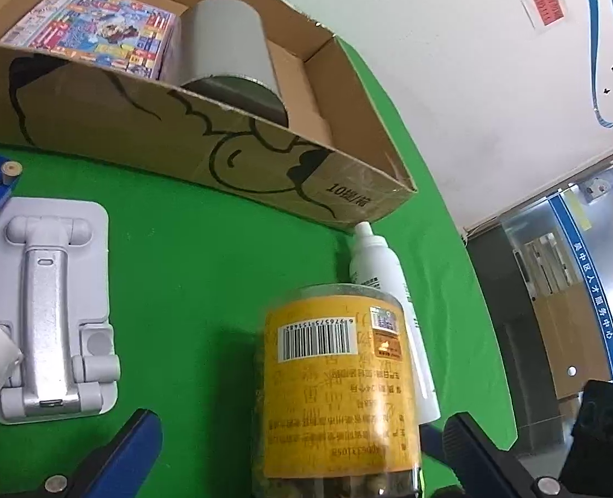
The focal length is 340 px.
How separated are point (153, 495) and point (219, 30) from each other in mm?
286

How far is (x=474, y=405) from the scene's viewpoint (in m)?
0.386

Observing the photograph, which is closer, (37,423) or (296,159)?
(37,423)

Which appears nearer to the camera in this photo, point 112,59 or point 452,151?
point 112,59

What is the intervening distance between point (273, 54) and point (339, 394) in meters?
0.469

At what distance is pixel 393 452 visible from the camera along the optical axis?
11.7cm

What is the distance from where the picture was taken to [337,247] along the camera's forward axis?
31.6 cm

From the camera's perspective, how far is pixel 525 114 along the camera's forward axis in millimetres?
1334

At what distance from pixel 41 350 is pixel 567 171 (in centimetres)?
262.3

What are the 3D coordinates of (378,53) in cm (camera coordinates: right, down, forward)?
(25.1, -71.5, 104.4)

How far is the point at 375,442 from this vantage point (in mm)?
117

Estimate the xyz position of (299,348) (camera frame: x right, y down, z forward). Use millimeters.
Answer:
(-3, 43, 142)

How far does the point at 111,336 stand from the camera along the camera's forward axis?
5.24 inches

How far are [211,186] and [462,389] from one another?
379 millimetres

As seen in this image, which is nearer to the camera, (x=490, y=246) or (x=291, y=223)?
(x=291, y=223)

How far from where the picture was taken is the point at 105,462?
6.1cm

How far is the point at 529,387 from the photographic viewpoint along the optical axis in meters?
1.829
